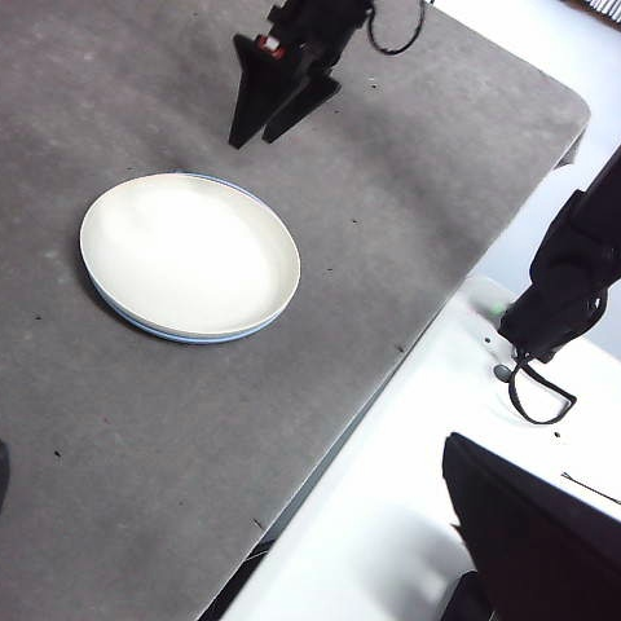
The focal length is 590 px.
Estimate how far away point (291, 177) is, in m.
0.67
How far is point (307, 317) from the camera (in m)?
0.56
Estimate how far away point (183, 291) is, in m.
0.53
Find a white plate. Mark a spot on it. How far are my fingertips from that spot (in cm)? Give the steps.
Where the fingertips would meet: at (233, 452), depth ≈ 12.3 cm
White plate: at (189, 252), depth ≈ 56.0 cm
Forward = object depth - fingertip depth = 56.0 - 12.3 = 43.7 cm
Right of the fingertips ≈ -3.8 cm
Down from the fingertips ≈ -8.5 cm
Distance = sqrt(forward^2 + right^2 + down^2) = sqrt(43.7^2 + (-3.8)^2 + (-8.5)^2) = 44.7 cm
